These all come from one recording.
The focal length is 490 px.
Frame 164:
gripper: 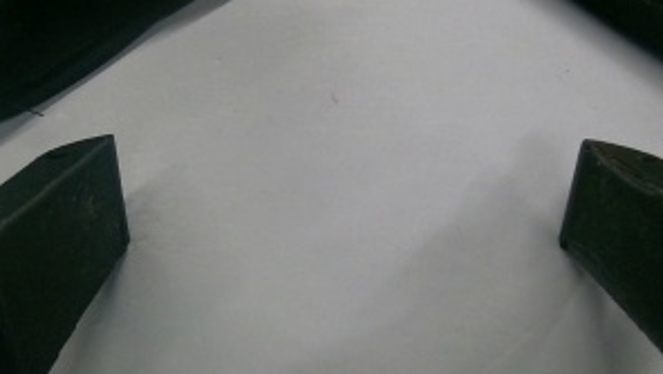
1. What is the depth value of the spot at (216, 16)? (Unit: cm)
I'd estimate 12.0 centimeters.
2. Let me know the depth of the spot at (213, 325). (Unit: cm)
About 9.2 centimeters from the camera.
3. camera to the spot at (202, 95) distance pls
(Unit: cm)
Close to 11.1 centimeters.
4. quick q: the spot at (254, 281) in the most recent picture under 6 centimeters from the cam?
nope
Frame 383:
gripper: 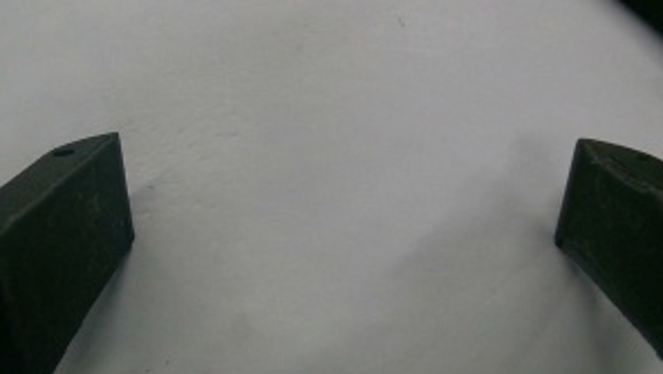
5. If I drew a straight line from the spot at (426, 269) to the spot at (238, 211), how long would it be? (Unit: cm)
approx 4.0 centimeters
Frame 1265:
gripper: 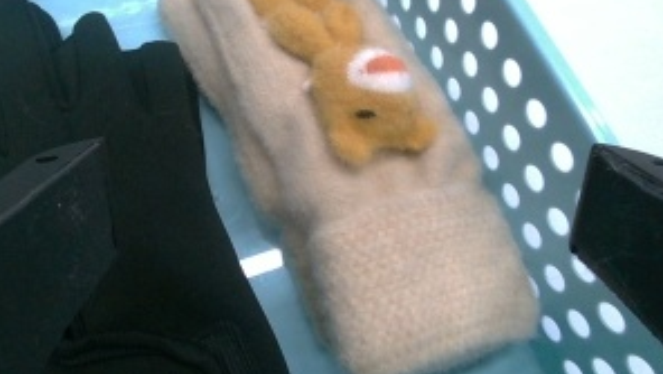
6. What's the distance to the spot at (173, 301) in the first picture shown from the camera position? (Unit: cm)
Roughly 9.3 centimeters.
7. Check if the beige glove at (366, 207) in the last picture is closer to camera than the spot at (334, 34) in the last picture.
yep
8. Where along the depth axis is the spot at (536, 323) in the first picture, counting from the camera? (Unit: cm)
Estimated at 9.6 centimeters.
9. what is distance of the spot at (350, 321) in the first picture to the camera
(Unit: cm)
Around 9.4 centimeters.
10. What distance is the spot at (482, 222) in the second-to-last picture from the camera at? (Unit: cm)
It's about 10.3 centimeters away.
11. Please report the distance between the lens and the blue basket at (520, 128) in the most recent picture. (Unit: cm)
About 15.5 centimeters.
